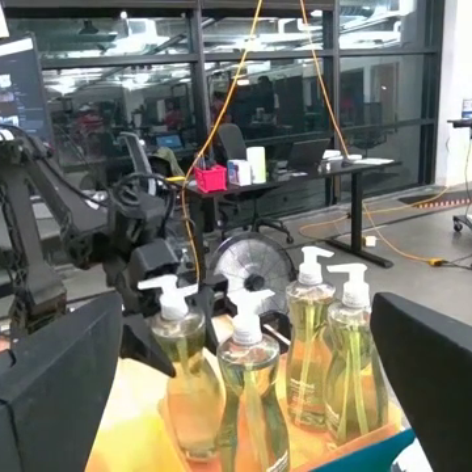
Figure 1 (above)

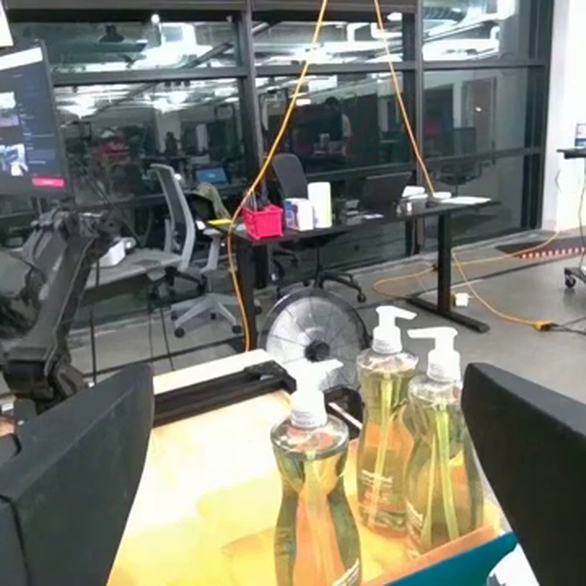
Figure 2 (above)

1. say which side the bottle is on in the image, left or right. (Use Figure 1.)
Right
